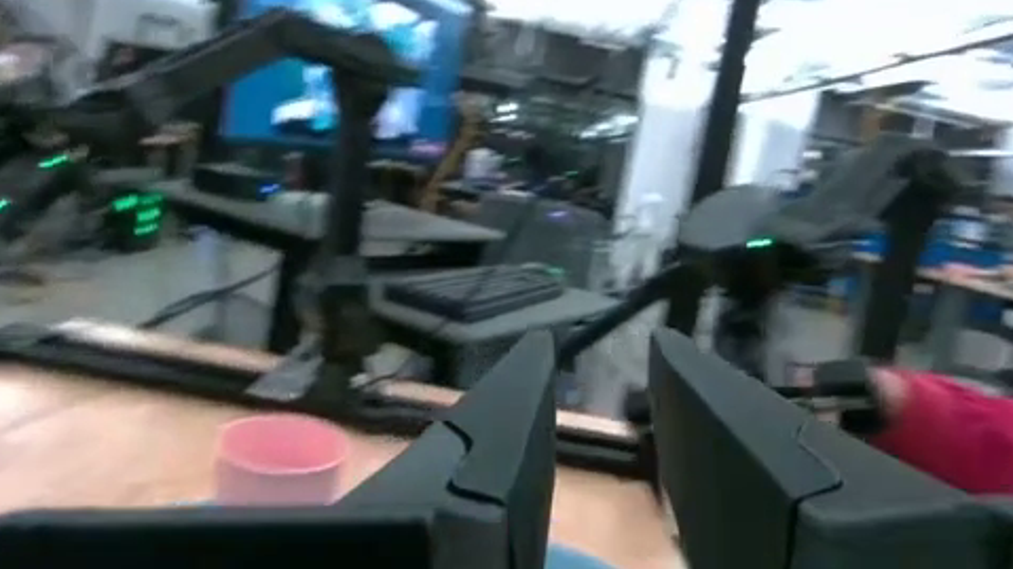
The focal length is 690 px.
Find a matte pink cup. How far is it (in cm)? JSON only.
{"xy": [280, 449], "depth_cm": 46.0}
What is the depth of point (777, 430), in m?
0.071
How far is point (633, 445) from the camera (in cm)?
81.5
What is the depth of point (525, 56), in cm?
513.7
